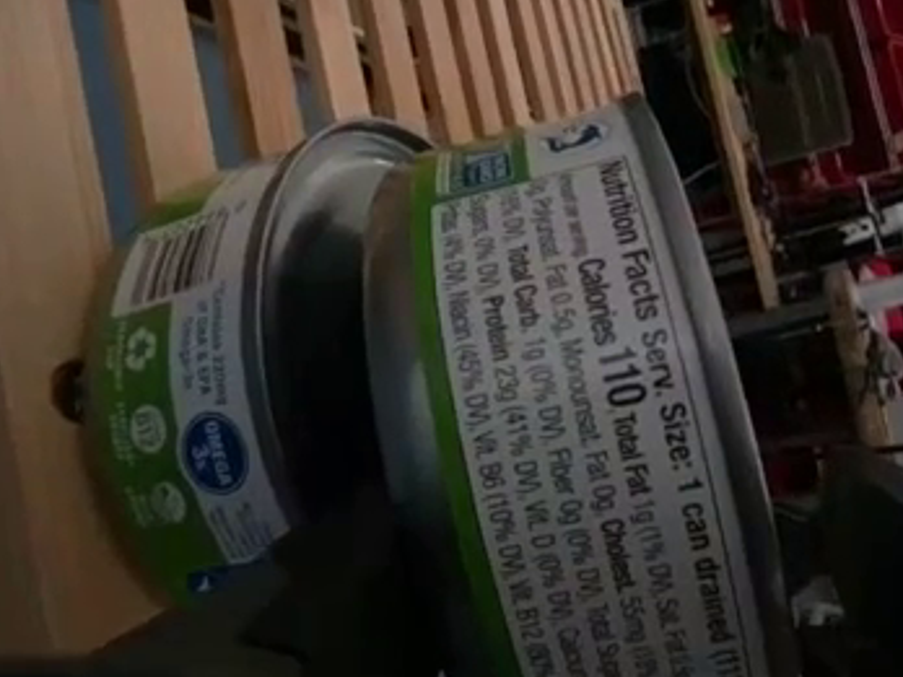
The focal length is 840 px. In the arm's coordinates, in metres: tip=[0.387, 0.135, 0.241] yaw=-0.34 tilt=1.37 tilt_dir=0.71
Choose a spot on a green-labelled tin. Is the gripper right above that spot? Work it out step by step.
Green-labelled tin: pixel (564, 431)
Going straight down, the gripper lands at: (233, 560)
Offset right in the picture ≈ -0.025 m (measured parallel to the ground, though from here the point appears right of the landing spot)
Offset up in the picture ≈ -0.007 m (measured parallel to the ground, though from here the point appears above the landing spot)
Picture right, in the arm's axes = (cos(yaw), sin(yaw)) = (cos(-0.34), sin(-0.34)) = (0.943, -0.333)
Picture up, in the arm's axes = (-sin(yaw), cos(yaw)) = (0.333, 0.943)
Move = offset right * picture right + offset up * picture up = -0.025 * (0.943, -0.333) + (-0.007) * (0.333, 0.943) = (-0.026, 0.002) m
Goal = tip + move = (0.387, 0.135) + (-0.026, 0.002) = (0.361, 0.137) m
Distance to move = sqrt((-0.026)^2 + 0.002^2) = 0.026 m
Lined up (within 0.02 m)? 0.026 >= 0.02, so no
